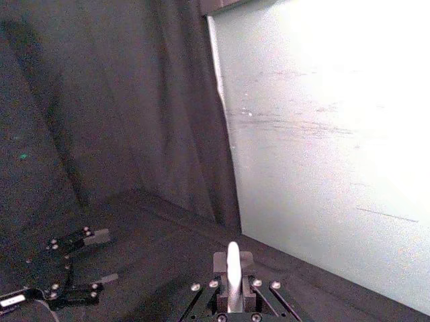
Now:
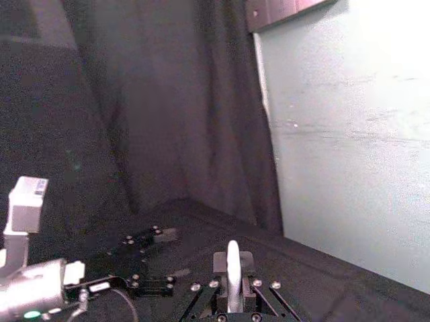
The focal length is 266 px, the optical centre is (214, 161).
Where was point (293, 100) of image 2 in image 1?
[248, 89]
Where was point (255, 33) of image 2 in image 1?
[209, 16]
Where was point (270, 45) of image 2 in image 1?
[224, 30]
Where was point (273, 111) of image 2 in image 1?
[228, 98]
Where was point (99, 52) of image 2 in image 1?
[30, 30]
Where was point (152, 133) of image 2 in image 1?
[98, 122]
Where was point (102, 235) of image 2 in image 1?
[43, 232]
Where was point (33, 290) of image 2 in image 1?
out of view
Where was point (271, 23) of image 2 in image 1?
[224, 6]
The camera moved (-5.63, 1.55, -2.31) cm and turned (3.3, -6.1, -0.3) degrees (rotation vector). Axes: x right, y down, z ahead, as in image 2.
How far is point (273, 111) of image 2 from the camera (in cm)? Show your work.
Same point in image 1: (228, 98)
Lens distortion: small
Without the rotation = (228, 98) rotated by (-3.3, 6.1, 0.3) degrees = (257, 114)
Shift in x = 257 - 273 = -16 px
Pixels from centre = 257 - 214 = 43 px
Depth = (focal length · move right - pixels from centre · move ahead) / shift = (266 · (-5.63) - 43 · (-2.31)) / (-16) = (-1497.58 - (-99.33)) / (-16) = -1398.25 / (-16) = 87.4 cm
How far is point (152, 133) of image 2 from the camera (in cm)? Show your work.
Same point in image 1: (98, 122)
Lens distortion: small
Without the rotation = (98, 122) rotated by (-3.3, 6.1, 0.3) degrees = (131, 138)
Shift in x = 131 - 152 = -21 px
Pixels from centre = 131 - 214 = -83 px
Depth = (focal length · move right - pixels from centre · move ahead) / shift = (266 · (-5.63) - (-83) · (-2.31)) / (-21) = (-1497.58 - 191.73) / (-21) = -1689.31 / (-21) = 80.4 cm
